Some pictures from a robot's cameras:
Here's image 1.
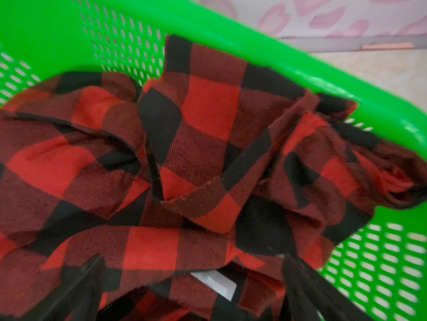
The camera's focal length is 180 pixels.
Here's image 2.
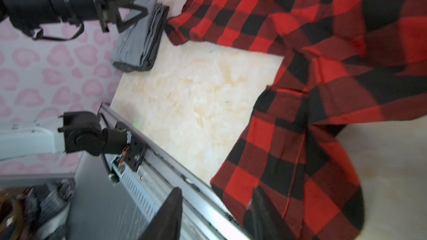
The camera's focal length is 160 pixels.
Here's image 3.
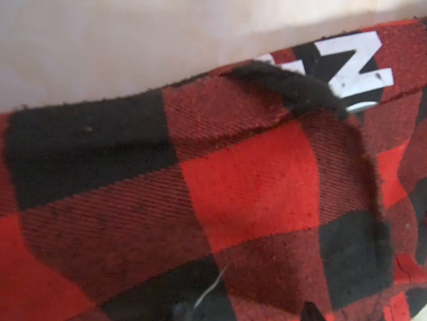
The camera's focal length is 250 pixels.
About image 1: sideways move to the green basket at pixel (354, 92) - 103 mm to the right.
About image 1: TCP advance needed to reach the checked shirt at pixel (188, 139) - 46 mm.
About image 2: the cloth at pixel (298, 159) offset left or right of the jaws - 105 mm to the right.
